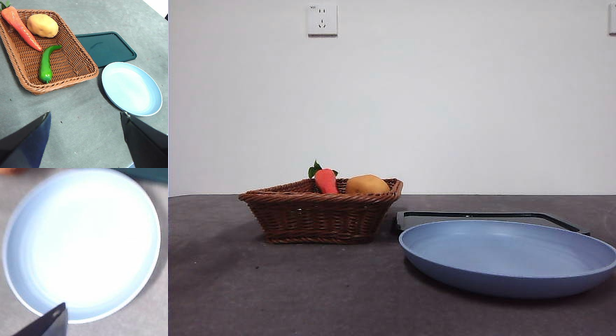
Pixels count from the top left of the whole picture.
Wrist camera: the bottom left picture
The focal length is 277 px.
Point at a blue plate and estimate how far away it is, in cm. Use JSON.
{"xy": [82, 241], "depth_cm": 36.3}
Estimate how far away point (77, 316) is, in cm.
31.4
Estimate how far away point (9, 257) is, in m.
0.356
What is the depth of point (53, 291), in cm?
34.9
